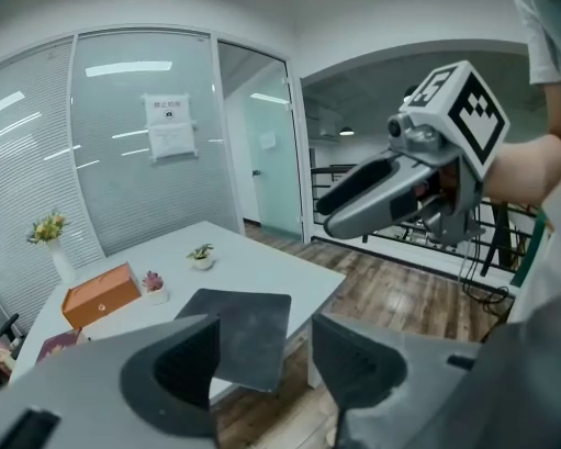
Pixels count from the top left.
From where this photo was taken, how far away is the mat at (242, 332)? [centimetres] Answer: Roughly 27.3 centimetres.
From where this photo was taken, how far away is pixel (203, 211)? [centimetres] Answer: Roughly 125.7 centimetres.
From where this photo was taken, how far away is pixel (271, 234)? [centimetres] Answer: Roughly 270.9 centimetres.
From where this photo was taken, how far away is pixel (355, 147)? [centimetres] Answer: Roughly 282.6 centimetres.
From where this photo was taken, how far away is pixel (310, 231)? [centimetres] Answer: Roughly 225.8 centimetres.
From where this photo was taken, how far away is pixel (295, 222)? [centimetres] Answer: Roughly 230.1 centimetres.
